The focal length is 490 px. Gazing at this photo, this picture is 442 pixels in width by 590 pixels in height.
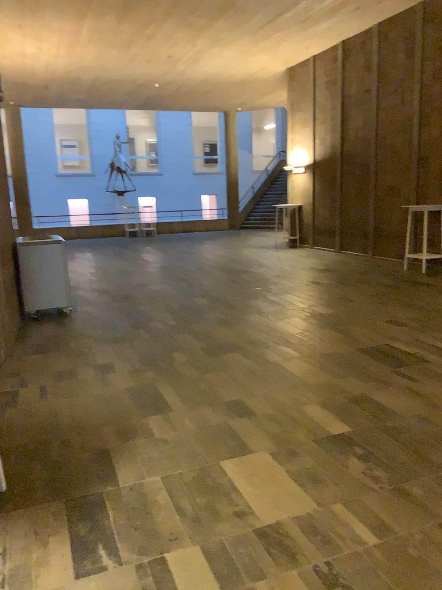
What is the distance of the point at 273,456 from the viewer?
286 centimetres

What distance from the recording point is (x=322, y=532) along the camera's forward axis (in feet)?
7.26

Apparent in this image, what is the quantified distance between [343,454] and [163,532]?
1166 mm

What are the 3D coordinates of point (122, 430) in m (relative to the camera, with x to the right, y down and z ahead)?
(-0.65, 0.94, 3.23)

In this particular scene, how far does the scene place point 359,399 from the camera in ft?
11.9

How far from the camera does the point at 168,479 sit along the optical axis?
8.77 ft

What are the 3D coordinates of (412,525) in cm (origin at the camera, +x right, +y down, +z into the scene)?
(88, 109, 225)

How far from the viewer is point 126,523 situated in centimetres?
232

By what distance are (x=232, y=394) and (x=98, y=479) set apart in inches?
52.9

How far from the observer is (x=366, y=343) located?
16.1 ft

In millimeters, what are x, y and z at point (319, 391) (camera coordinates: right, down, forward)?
(770, 795, 3770)

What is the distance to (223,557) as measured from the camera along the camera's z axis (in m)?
2.06

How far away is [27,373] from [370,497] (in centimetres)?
308

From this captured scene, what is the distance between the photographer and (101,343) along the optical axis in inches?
195

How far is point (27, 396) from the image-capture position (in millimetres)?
3832

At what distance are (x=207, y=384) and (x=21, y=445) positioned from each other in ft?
4.78
